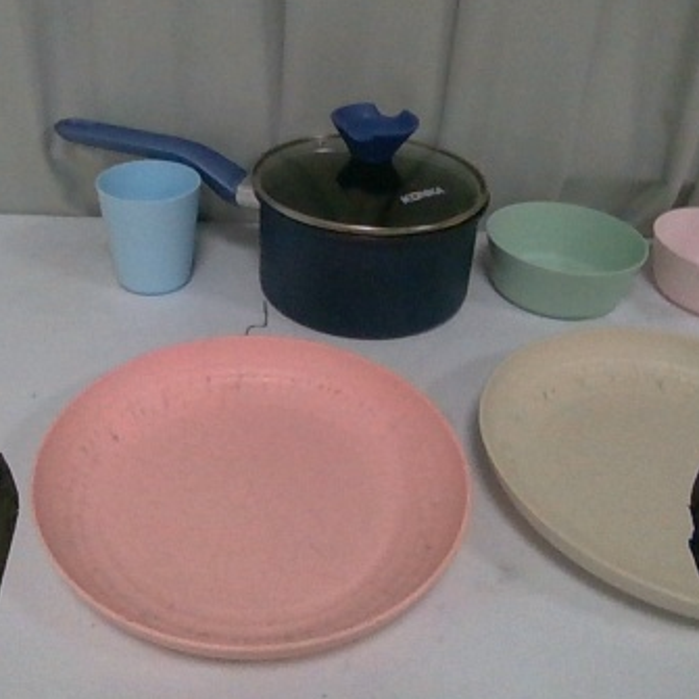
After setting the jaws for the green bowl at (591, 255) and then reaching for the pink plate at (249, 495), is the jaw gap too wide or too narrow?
too narrow

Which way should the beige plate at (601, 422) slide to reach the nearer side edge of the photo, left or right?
right

